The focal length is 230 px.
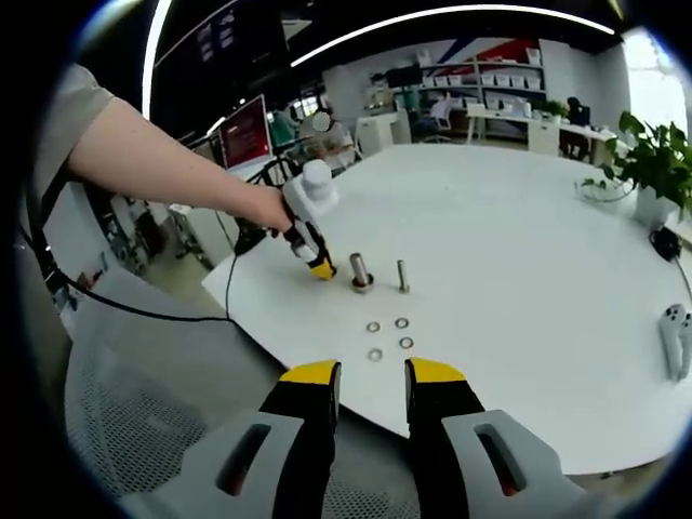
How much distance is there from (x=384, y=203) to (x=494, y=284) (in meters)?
0.380

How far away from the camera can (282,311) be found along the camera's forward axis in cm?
38.0

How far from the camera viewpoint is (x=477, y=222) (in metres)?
0.452

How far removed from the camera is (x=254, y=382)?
10.92 inches

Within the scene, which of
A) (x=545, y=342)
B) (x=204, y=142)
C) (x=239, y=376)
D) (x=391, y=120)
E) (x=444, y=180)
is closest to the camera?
(x=545, y=342)

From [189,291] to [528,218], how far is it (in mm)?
2767

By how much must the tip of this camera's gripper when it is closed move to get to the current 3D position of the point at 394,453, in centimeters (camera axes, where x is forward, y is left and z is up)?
(4.9, -2.0, -15.0)

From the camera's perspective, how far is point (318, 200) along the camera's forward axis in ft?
1.002

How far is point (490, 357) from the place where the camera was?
0.234 metres

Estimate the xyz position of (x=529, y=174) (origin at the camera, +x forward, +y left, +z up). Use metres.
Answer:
(0.598, -0.567, 0.292)

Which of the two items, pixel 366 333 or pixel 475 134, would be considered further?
pixel 475 134

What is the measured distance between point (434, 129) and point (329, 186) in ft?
14.988

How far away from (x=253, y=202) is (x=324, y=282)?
19.6 centimetres

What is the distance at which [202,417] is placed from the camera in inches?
8.76

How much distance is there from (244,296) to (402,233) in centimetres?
36.4

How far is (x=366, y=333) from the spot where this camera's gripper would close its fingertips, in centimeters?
18.9

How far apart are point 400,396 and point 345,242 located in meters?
0.346

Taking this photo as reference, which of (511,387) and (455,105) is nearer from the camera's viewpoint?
(511,387)

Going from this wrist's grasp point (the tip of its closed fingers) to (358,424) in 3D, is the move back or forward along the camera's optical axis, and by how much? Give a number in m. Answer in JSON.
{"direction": "forward", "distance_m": 0.086}

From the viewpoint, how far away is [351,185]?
78.1 cm

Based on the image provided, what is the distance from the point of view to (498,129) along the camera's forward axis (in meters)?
3.700

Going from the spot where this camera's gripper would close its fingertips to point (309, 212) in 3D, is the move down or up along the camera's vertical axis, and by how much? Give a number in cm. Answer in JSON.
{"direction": "up", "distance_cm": 12.1}

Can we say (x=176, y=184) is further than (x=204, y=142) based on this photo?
No

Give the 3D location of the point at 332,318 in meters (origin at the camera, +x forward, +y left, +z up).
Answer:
(0.346, 0.049, -0.091)

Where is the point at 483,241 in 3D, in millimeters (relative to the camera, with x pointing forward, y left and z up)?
(399, -230, 35)

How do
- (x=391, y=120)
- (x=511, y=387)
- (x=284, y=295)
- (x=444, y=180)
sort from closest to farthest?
(x=511, y=387)
(x=284, y=295)
(x=444, y=180)
(x=391, y=120)

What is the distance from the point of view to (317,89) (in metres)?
4.386
